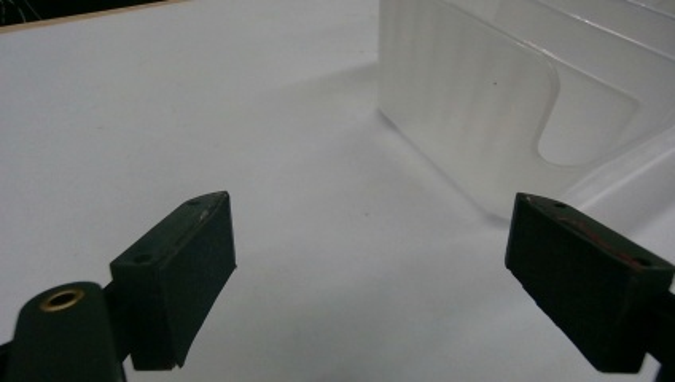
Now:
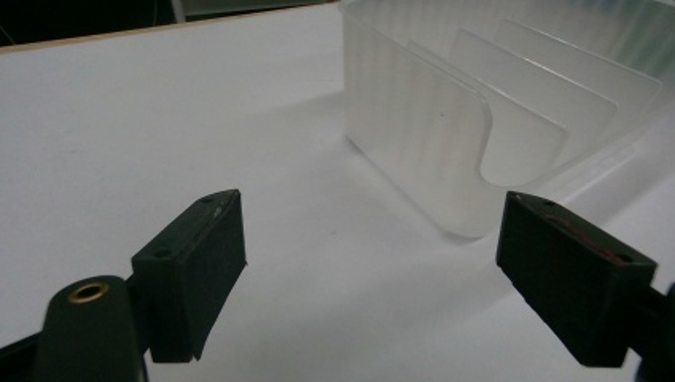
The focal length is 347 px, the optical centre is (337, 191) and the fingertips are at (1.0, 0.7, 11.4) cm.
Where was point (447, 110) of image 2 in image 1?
[501, 78]
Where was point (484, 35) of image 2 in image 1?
out of view
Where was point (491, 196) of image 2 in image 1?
[548, 176]
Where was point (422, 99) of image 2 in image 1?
[472, 66]
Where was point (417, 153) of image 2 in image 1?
[461, 128]
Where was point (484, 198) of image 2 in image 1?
[539, 178]
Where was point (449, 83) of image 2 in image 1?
[507, 46]
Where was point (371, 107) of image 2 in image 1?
[410, 78]
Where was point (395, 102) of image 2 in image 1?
[438, 71]
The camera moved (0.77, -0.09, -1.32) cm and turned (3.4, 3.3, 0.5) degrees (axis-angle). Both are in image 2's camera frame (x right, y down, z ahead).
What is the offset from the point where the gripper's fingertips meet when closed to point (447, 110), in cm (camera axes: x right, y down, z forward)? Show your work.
Match in image 1: (501, 78)
Lens distortion: small
Corrected for the turn = (501, 78) rotated by (-3.4, -3.3, -0.5) degrees = (474, 102)
Parallax in x = 474 - 447 = 27 px
Pixels from centre = 474 - 337 = 137 px
Depth = (focal length · move right - pixels from centre · move ahead) / parallax = (347 · 0.77 - 137 · (-1.32)) / 27 = (267.19 - (-180.84)) / 27 = 448.03 / 27 = 16.6 cm
Right of the camera = (x - centre x) · depth / focal length = (447 - 337) · 16.6 / 347 = 5.3 cm
Down from the camera = (y - centre y) · depth / focal length = (110 - 191) · 16.6 / 347 = -3.9 cm
From the fingertips = (right, down, depth) - fingertips = (5.3, -3.9, 16.6) - (1.0, 0.7, 11.4) = (4.3, -4.6, 5.2) cm
Would the fingertips close on that exact spot? no
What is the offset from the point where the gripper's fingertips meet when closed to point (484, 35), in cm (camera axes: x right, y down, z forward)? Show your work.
Match in image 1: out of view, so can't triangulate
Depth by eye ≈ 28.7 cm
Right of the camera ≈ 12.3 cm
Down from the camera ≈ -13.0 cm
From the fingertips = (right, down, depth) - fingertips = (12.3, -13.0, 28.7) - (1.0, 0.7, 11.4) = (11.3, -13.7, 17.3) cm
Would the fingertips close on that exact spot? no
